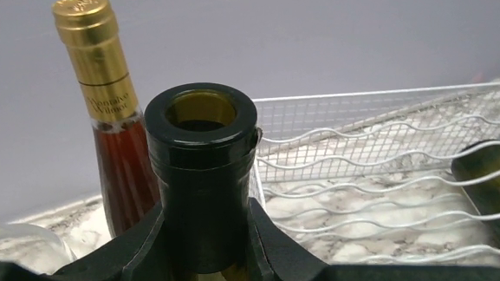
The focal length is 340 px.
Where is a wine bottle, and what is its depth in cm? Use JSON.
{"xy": [85, 16], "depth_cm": 15.7}
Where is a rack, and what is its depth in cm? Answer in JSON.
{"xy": [358, 185], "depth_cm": 48.4}
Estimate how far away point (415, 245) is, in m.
0.424
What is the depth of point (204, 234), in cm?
10.4
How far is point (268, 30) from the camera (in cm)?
41.2
